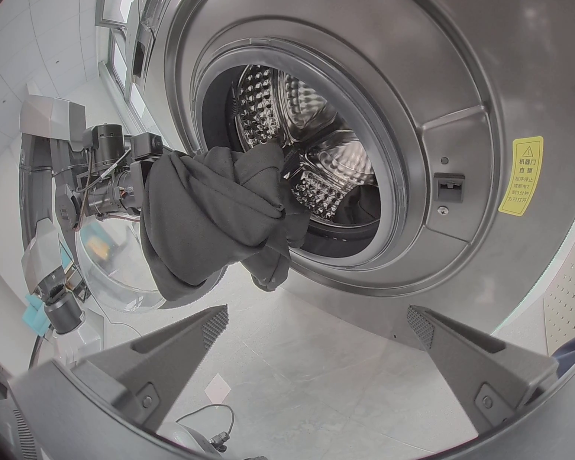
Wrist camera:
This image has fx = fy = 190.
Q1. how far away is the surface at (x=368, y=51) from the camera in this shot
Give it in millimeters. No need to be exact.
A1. 77 mm

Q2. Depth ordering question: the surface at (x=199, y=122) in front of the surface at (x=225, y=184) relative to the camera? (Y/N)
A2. N

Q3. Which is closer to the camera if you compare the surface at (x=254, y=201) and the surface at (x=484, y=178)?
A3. the surface at (x=484, y=178)

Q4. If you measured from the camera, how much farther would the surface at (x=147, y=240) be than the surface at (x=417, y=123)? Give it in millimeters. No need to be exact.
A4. 77 mm

